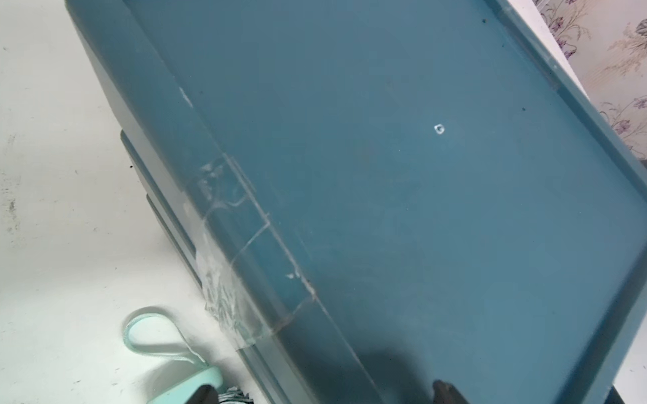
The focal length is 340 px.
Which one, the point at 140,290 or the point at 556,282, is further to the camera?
the point at 140,290

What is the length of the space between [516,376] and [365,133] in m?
0.10

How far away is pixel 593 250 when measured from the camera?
0.15 meters

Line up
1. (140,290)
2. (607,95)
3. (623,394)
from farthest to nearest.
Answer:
(607,95) > (623,394) > (140,290)

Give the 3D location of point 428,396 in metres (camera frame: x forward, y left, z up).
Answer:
(0.103, -0.033, -0.057)

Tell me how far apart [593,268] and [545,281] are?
0.03 meters

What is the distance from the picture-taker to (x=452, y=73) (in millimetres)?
161

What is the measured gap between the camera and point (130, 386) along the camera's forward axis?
25.8cm

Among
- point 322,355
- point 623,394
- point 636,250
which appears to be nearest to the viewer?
point 322,355

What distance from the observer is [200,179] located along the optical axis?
95mm

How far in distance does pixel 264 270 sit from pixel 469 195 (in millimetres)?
94

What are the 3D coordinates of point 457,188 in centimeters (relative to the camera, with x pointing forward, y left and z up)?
(13.8, -5.6, 0.5)

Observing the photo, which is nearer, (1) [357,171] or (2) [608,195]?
(1) [357,171]

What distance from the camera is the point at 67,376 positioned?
249mm

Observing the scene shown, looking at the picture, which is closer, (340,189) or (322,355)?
(322,355)

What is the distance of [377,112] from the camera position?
13.8 cm

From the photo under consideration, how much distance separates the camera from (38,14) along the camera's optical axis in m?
0.35

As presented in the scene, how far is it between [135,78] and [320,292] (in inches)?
3.27

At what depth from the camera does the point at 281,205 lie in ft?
0.36

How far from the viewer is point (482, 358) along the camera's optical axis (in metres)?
0.11

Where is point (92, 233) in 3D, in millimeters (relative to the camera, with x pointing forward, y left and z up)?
(288, 195, -26)

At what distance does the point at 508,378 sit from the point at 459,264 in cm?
3.9

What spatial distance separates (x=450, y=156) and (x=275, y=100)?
0.08 meters
